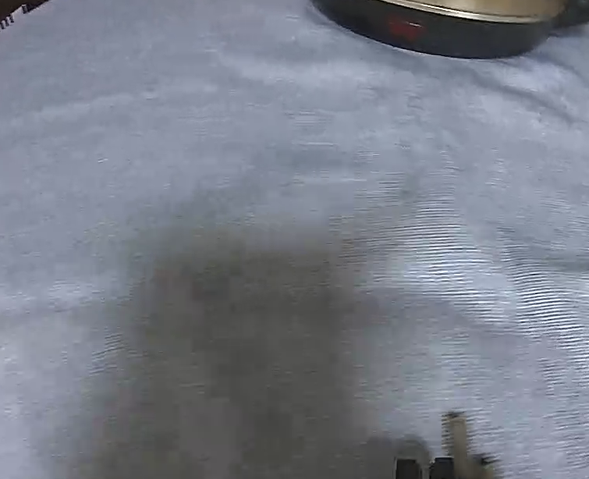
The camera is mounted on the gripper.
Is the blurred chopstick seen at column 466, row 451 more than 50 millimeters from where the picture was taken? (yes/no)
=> Yes.
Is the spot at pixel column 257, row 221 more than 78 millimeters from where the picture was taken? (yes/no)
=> Yes.
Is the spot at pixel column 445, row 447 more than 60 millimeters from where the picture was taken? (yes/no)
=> Yes.
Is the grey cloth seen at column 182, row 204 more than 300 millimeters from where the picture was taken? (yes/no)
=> No.
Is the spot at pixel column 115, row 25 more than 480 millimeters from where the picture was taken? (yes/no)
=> No.
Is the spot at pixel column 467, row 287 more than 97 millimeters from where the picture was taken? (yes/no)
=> Yes.
